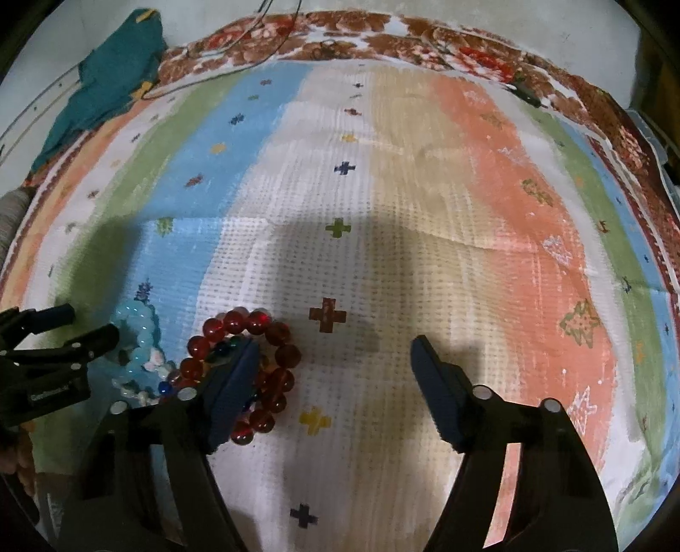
**Question:** distance the surface at [305, 476] and the surface at [394, 308]
In inches, please. Roughly is fine.
**Answer:** 4 inches

**Question:** So how far away from us is the surface at [546, 186] in this picture (inches)? Roughly is fine.
**Answer:** 8 inches

**Question:** Looking at this photo, would you say the surface at [468, 392] is nearer to the camera than the surface at [394, 308]?
**Answer:** yep

**Question:** Has the surface at [174, 312] got more than 2 inches of space between it and the camera?
**Answer:** yep

**Question:** Quick sanity check: the surface at [344, 141] more than 3 inches out from the camera?
**Answer:** yep

**Question:** Can you estimate how far the surface at [174, 312] is from the surface at [546, 186] (inches)? Roughly is fine.
**Answer:** 14 inches

